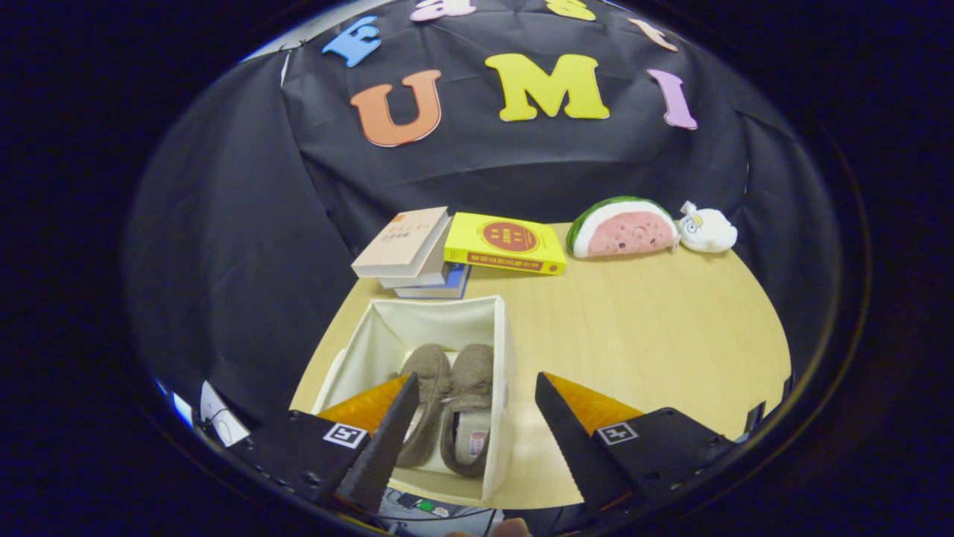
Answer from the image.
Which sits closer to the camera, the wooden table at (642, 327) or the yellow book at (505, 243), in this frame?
The wooden table sits closer.
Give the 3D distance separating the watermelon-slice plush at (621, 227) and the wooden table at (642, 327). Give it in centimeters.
Close to 26.1 cm.
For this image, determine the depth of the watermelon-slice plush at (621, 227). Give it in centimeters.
47.3 cm.
